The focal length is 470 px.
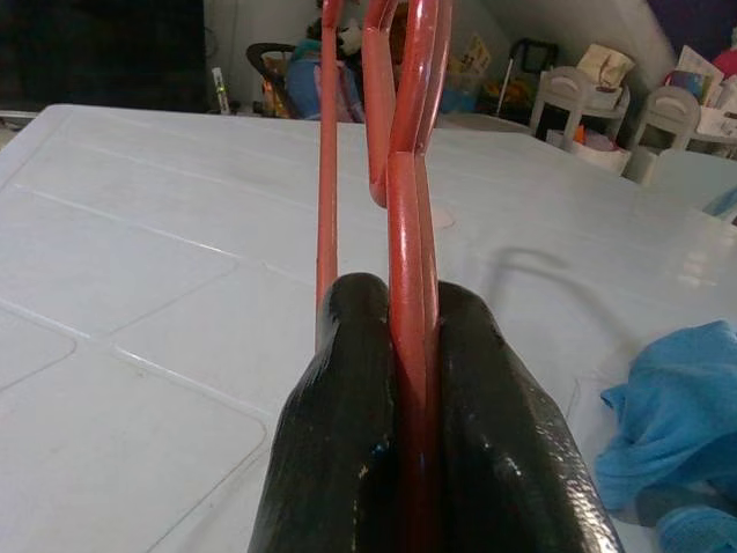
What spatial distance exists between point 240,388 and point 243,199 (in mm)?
237

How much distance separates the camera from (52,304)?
255 mm

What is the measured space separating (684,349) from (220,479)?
23.1 centimetres

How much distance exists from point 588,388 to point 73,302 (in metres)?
0.28

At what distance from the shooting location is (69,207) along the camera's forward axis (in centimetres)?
36.0

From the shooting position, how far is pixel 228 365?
231 millimetres

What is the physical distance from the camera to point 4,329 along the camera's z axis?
9.23 inches

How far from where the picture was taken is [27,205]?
13.96 inches

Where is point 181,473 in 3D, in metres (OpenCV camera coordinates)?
(-0.070, 0.074, 0.177)

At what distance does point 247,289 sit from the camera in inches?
11.45

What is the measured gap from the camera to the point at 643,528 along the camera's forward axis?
6.97 inches

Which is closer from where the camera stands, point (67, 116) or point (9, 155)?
point (9, 155)

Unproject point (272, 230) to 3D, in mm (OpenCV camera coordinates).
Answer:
(-75, -36, 369)

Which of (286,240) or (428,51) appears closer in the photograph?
(428,51)

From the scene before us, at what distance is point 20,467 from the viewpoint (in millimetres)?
171

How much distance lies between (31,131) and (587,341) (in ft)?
1.91

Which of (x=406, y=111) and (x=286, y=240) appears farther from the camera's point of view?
(x=286, y=240)
